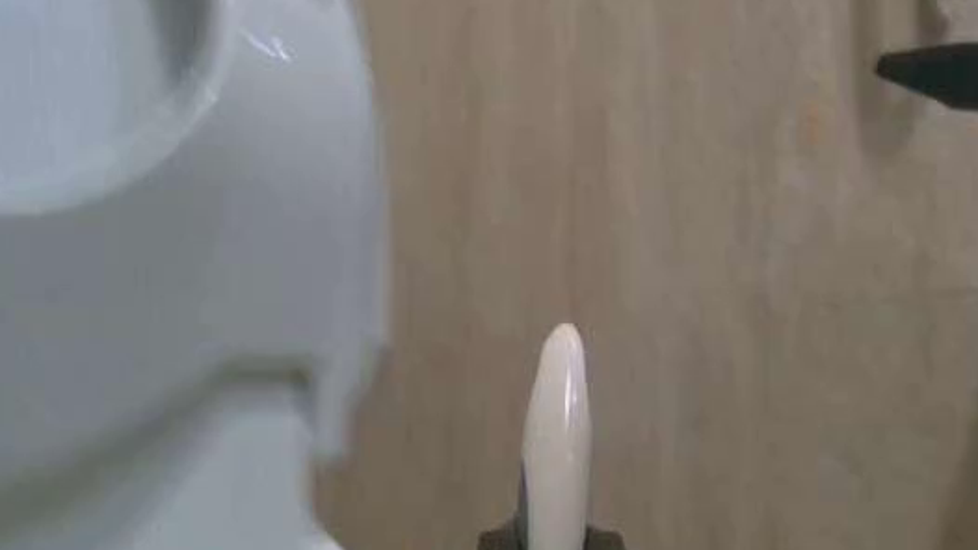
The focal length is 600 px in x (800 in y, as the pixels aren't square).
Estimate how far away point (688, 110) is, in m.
0.47
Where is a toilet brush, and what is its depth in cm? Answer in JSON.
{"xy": [551, 463], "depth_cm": 17.8}
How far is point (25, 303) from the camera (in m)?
0.20
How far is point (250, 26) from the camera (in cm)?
27.0
